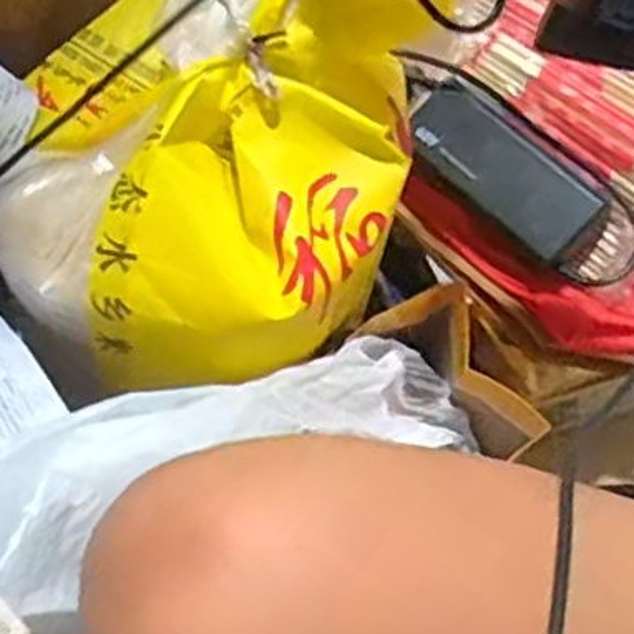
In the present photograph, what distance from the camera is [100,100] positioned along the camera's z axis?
0.62m

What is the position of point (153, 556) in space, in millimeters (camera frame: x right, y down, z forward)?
(-55, 80, 312)

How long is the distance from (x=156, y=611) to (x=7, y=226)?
1.050 feet

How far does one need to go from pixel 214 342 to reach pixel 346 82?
170mm

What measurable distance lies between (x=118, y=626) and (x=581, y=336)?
0.50 metres

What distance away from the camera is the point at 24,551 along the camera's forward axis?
0.43 m

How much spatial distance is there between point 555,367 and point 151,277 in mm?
356

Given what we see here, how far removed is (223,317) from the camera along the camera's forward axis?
540 mm

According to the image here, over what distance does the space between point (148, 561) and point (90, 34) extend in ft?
1.46

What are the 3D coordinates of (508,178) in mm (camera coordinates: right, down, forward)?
(143, -104, 719)

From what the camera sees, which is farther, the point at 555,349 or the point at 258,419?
the point at 555,349

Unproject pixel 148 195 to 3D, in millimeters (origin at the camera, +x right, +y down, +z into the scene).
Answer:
(-94, -68, 520)

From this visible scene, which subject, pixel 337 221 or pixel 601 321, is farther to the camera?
pixel 601 321

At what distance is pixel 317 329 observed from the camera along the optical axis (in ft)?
1.90

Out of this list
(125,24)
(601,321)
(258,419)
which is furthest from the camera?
(601,321)

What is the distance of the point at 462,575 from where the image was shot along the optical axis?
36.4 centimetres

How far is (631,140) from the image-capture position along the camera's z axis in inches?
28.24

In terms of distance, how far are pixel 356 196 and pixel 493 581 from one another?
26.8cm

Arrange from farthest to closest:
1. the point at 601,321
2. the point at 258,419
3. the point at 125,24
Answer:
the point at 601,321 → the point at 125,24 → the point at 258,419

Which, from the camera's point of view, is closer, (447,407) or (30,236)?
(30,236)

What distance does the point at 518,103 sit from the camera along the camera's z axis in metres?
0.74

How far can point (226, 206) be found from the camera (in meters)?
0.55

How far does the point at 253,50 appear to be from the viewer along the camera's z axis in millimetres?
542
